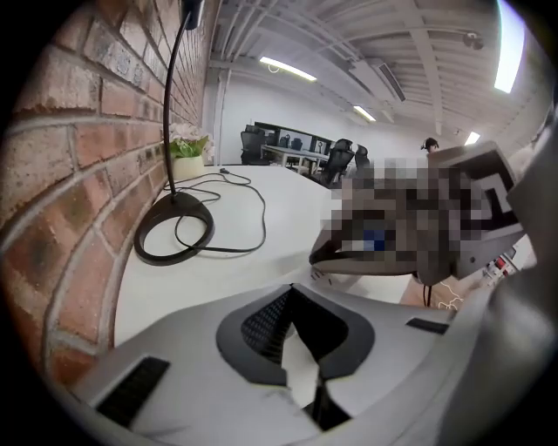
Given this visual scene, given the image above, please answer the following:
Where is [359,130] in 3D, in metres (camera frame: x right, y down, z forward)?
(2.732, -3.471, 4.266)

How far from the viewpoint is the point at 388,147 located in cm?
361.8

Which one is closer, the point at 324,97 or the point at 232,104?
the point at 232,104

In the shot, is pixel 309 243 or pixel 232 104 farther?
pixel 232 104

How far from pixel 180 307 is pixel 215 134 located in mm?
3820

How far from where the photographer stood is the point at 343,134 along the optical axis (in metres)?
4.47

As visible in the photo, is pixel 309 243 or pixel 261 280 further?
pixel 309 243

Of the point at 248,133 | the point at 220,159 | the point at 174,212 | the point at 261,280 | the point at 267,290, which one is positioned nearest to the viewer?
the point at 267,290

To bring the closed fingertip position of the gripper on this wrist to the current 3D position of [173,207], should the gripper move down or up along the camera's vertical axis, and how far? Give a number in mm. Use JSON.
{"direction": "up", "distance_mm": 74}

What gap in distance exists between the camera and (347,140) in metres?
1.58

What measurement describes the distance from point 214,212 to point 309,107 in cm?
480.5

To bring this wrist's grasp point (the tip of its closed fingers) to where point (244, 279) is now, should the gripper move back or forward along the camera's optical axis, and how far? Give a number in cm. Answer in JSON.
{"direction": "forward", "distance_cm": 4.1}

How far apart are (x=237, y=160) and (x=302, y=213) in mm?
3732

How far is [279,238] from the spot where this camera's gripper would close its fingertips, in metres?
0.12

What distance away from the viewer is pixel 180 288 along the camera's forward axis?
0.381 ft

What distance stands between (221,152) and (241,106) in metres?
1.29

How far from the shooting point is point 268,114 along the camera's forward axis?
3090mm

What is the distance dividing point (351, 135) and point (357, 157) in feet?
12.55

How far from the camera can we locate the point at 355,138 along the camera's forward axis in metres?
4.45

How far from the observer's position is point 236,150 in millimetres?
3197

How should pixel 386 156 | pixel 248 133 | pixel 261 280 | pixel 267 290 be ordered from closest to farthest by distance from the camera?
pixel 267 290, pixel 261 280, pixel 248 133, pixel 386 156

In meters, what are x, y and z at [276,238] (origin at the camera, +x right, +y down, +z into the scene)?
(-0.023, 0.036, 0.229)

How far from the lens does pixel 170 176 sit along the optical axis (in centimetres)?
21.8

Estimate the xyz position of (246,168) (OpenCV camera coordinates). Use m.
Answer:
(-0.222, -0.251, 0.624)

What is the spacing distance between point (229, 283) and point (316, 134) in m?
4.99

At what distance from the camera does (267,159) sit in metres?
3.06

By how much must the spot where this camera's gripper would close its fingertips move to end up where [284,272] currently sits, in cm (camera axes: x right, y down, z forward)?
(-1.5, 2.1, 6.2)
